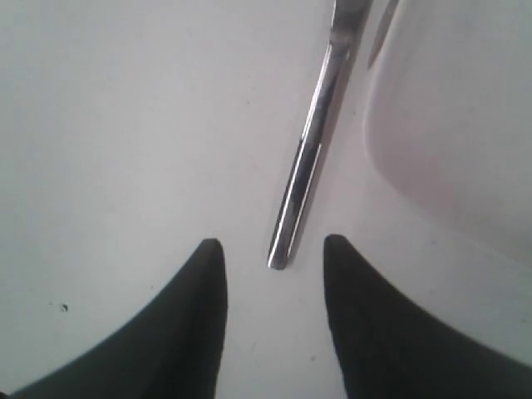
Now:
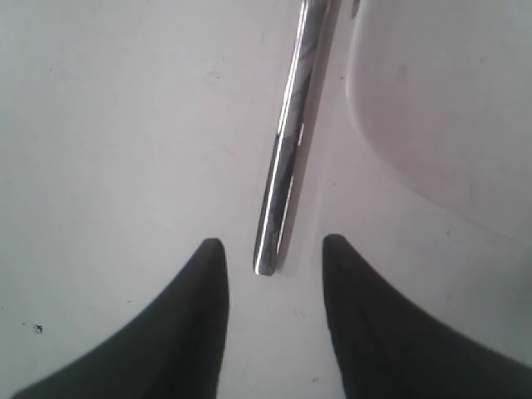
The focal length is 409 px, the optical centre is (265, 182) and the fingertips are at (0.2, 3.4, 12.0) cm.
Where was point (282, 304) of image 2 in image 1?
[289, 294]
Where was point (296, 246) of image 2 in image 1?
[305, 244]
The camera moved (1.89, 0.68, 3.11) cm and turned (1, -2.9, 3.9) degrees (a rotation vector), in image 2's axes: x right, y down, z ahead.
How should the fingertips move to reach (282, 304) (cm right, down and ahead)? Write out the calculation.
Same point in image 1: (289, 294)
Lens distortion: small
Without the rotation = (289, 294) rotated by (-1, 2.9, -3.9) degrees = (318, 300)
Disparity in x = 318 - 282 = 36 px
Pixels from centre = 318 - 265 = 53 px
Depth = (focal length × move right - pixels from centre × move ahead) / disparity = (409 × 1.89 - 53 × 3.11) / 36 = (773.01 - 164.83) / 36 = 608.18 / 36 = 16.9 cm
Right of the camera = (x - centre x) × depth / focal length = (282 - 265) × 16.9 / 409 = 0.7 cm
Down from the camera = (y - centre y) × depth / focal length = (304 - 182) × 16.9 / 409 = 5.0 cm
Offset = (right, down, depth) - fingertips = (0.7, 5.0, 16.9) - (0.2, 3.4, 12.0) = (0.5, 1.6, 4.9) cm
Would closing now pinch that exact spot? no
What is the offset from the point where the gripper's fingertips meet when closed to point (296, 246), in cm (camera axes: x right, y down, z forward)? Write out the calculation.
Same point in image 1: (305, 244)
Lens distortion: small
Without the rotation = (305, 244) rotated by (-1, 2.9, -3.9) degrees = (331, 248)
Disparity in x = 331 - 296 = 35 px
Pixels from centre = 331 - 265 = 66 px
Depth = (focal length × move right - pixels from centre × move ahead) / disparity = (409 × 1.89 - 66 × 3.11) / 35 = (773.01 - 205.26) / 35 = 567.75 / 35 = 16.2 cm
Right of the camera = (x - centre x) × depth / focal length = (296 - 265) × 16.2 / 409 = 1.2 cm
Down from the camera = (y - centre y) × depth / focal length = (246 - 182) × 16.2 / 409 = 2.5 cm
Offset = (right, down, depth) - fingertips = (1.2, 2.5, 16.2) - (0.2, 3.4, 12.0) = (1.0, -0.9, 4.2) cm
Would closing now pinch that exact spot? no
